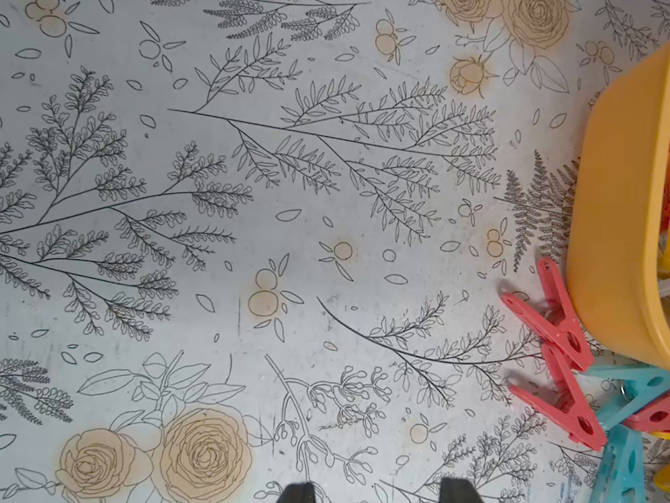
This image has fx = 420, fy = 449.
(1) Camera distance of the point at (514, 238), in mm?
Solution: Approx. 209 mm
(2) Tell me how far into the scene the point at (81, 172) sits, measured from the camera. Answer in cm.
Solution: Approx. 18.2 cm
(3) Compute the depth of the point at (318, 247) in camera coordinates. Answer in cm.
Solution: Approx. 19.5 cm
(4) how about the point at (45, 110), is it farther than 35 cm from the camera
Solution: No
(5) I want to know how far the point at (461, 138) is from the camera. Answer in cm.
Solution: Approx. 20.8 cm
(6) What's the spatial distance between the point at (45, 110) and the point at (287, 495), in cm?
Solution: Approx. 17.4 cm
